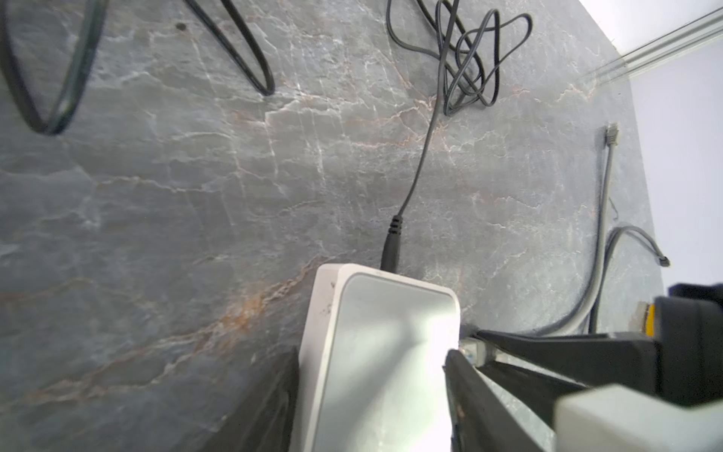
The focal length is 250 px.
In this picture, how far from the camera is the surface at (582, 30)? 14 inches.
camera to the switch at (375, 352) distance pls 4 inches.
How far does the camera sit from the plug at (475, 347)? 6 inches.
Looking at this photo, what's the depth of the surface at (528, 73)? 10 inches.
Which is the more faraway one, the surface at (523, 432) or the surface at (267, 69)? The surface at (267, 69).
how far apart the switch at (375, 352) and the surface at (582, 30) 20 inches.
